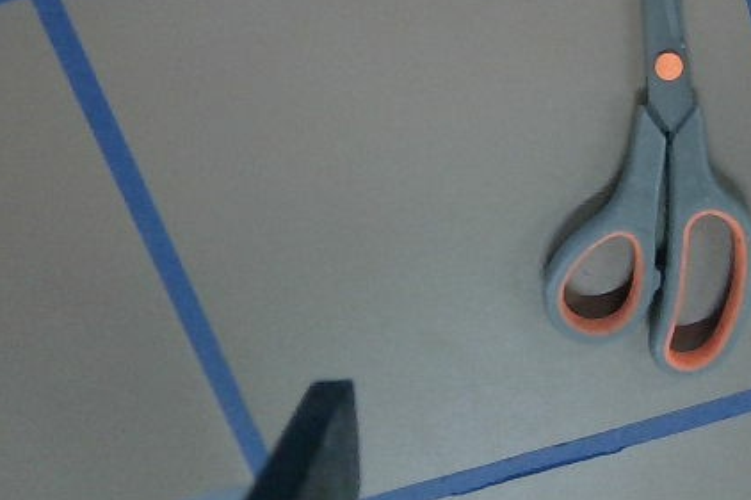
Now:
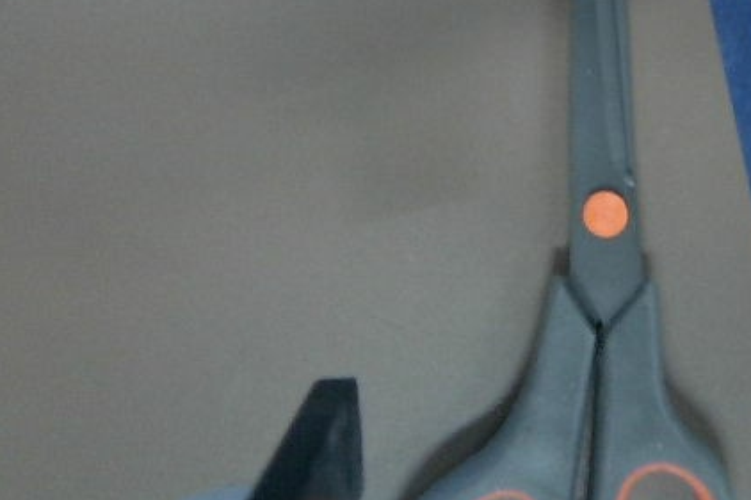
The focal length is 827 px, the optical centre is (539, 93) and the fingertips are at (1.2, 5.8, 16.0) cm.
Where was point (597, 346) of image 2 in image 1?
[668, 145]
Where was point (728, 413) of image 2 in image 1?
[749, 179]
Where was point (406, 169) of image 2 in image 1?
[539, 48]
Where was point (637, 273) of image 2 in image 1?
[690, 100]
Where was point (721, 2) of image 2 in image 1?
out of view
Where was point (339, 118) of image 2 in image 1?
[493, 19]
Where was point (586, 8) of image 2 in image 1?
out of view
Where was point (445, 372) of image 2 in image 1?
[574, 168]
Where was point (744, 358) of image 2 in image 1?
out of view
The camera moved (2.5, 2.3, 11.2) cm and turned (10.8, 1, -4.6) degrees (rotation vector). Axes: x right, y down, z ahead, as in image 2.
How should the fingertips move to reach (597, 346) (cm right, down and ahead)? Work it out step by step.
Same point in image 1: (668, 145)
Lens distortion: small
Corrected for the turn = (668, 145) rotated by (-10.8, -1, 4.6) degrees = (646, 315)
Disparity in x = 646 − 597 = 49 px
Pixels from centre = 646 − 539 = 107 px
Depth = (focal length × move right − pixels from centre × move ahead) ÷ disparity = (827 × 2.5 − 107 × 11.2) ÷ 49 = (2067.5 − 1198.4) ÷ 49 = 869.1 ÷ 49 = 17.7 cm
Right of the camera = (x − centre x) × depth ÷ focal length = (597 − 539) × 17.7 ÷ 827 = 1.2 cm
Down from the camera = (y − centre y) × depth ÷ focal length = (346 − 93) × 17.7 ÷ 827 = 5.4 cm
From the fingertips = (right, down, depth) − fingertips = (1.2, 5.4, 17.7) − (1.2, 5.8, 16.0) = (0.0, -0.4, 1.7) cm
Is that point where the fingertips would close? no
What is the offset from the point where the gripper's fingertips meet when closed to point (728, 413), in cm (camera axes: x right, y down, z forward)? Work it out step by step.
Same point in image 1: (749, 179)
Lens distortion: small
Corrected for the turn = (749, 179) rotated by (-10.8, -1, 4.6) degrees = (728, 358)
Disparity in y = 358 − 413 = -55 px
Pixels from centre = 358 − 93 = 265 px
Depth = (focal length × move down − pixels from centre × move ahead) ÷ disparity = (827 × 2.3 − 265 × 11.2) ÷ (-55) = (1902.1 − 2968) ÷ (-55) = -1065.9 ÷ (-55) = 19.4 cm
Right of the camera = (x − centre x) × depth ÷ focal length = (728 − 539) × 19.4 ÷ 827 = 4.4 cm
Down from the camera = (y − centre y) × depth ÷ focal length = (413 − 93) × 19.4 ÷ 827 = 7.5 cm
From the fingertips = (right, down, depth) − fingertips = (4.4, 7.5, 19.4) − (1.2, 5.8, 16.0) = (3.2, 1.7, 3.4) cm
Is that point where the fingertips would close? no
